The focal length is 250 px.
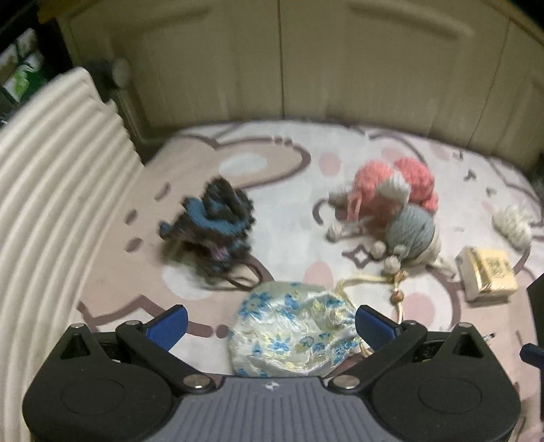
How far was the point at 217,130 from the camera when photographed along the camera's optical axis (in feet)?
1.225

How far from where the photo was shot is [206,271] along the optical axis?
232 millimetres

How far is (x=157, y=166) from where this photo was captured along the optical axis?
350 mm

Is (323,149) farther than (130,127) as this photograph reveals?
No

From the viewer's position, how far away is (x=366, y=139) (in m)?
0.339

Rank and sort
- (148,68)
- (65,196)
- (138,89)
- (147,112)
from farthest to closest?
(147,112) → (138,89) → (148,68) → (65,196)

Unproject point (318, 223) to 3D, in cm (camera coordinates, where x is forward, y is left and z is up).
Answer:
(26.2, -4.9, 2.5)

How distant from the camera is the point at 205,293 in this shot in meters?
0.225

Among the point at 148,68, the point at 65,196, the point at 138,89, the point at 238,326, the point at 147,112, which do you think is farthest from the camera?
the point at 147,112

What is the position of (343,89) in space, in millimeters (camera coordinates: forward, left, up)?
(323, -111, 242)

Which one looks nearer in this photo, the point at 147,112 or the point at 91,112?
the point at 91,112

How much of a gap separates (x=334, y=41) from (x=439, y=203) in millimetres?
264

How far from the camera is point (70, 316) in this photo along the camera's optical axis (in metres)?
0.226

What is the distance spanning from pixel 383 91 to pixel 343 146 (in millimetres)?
120

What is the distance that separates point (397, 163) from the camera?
0.264 m

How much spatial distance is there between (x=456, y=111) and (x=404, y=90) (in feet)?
0.353

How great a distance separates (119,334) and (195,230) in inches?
5.51

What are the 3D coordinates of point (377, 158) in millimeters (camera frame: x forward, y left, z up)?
(317, -148, 124)

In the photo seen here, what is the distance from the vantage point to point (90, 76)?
0.655 feet

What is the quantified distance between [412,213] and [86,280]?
0.364 m

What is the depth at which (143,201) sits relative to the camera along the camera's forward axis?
30.7cm

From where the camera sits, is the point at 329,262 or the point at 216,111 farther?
the point at 216,111

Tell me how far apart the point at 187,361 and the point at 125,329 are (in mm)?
124
